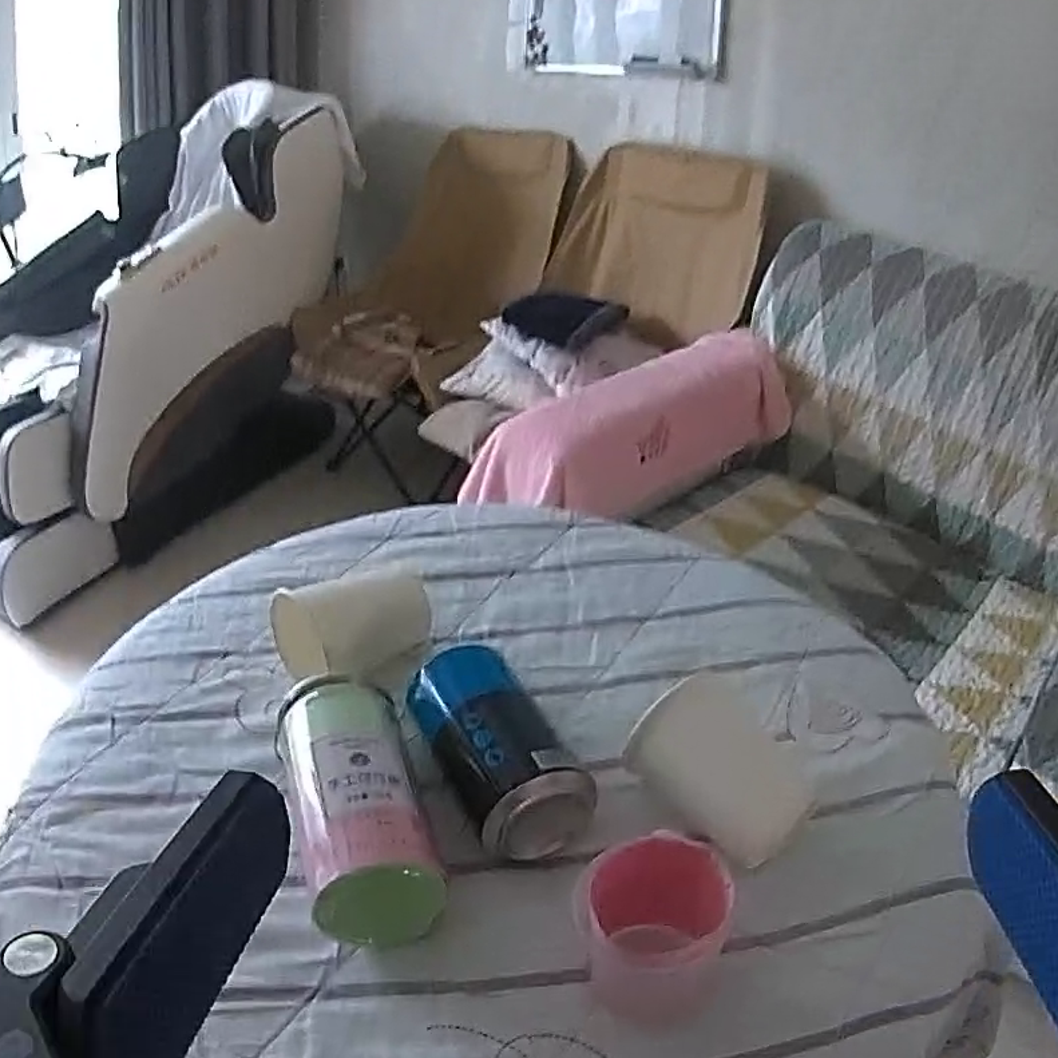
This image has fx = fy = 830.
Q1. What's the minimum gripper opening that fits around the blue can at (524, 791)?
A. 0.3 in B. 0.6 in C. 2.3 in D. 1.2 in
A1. C. 2.3 in

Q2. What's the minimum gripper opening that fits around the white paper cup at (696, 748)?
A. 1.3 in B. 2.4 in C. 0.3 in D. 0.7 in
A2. B. 2.4 in

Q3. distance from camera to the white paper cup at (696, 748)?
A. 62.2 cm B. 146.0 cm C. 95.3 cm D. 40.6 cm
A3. D. 40.6 cm

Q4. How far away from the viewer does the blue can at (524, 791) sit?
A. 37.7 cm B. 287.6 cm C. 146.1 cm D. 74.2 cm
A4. A. 37.7 cm

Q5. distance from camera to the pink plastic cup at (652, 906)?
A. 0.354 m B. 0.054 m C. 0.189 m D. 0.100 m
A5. A. 0.354 m

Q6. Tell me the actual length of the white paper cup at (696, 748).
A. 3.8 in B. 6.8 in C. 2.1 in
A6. A. 3.8 in

